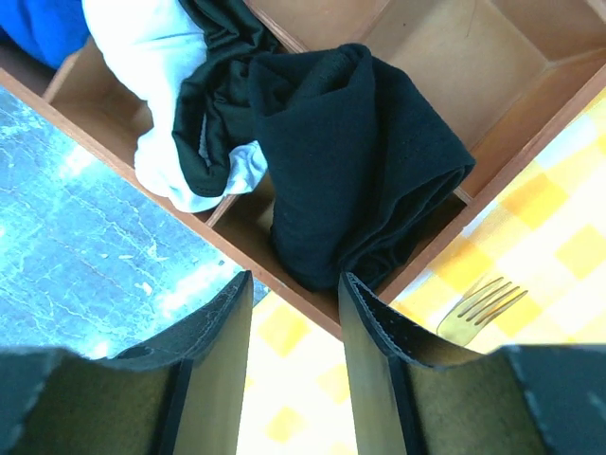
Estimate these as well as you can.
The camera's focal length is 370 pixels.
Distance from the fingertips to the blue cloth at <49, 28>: 5 in.
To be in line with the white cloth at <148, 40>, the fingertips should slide 2 in left.
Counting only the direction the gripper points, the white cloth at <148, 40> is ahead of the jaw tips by 3 in.
